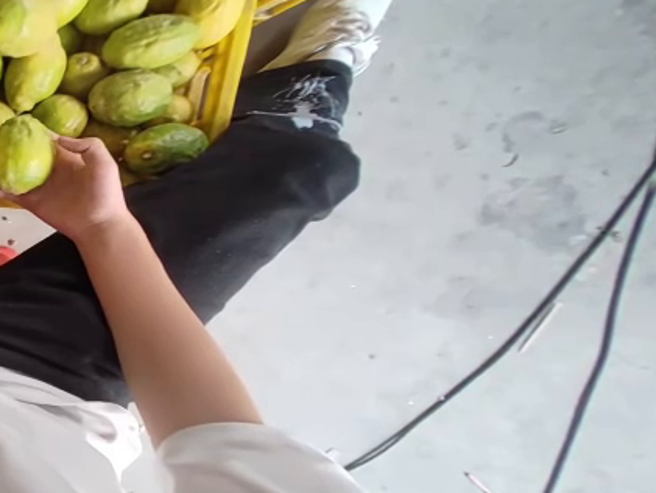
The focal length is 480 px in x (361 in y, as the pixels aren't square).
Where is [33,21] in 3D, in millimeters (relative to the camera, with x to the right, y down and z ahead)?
(-180, -244, 366)

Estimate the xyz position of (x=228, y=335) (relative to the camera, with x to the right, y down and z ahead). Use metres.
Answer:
(-0.111, 0.192, 0.928)

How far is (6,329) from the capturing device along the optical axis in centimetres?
29.9

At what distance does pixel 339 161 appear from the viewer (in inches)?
20.19

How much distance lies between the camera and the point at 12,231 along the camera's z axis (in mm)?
656

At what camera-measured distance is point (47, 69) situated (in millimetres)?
429

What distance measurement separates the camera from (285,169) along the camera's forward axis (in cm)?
49.6

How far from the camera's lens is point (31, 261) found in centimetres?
38.8

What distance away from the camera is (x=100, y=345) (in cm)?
35.5

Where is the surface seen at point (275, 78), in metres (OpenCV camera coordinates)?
(-0.040, -0.273, 0.739)

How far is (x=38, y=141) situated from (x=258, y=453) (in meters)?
0.303

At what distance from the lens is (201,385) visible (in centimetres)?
34.0

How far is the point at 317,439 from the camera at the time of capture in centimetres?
107.6
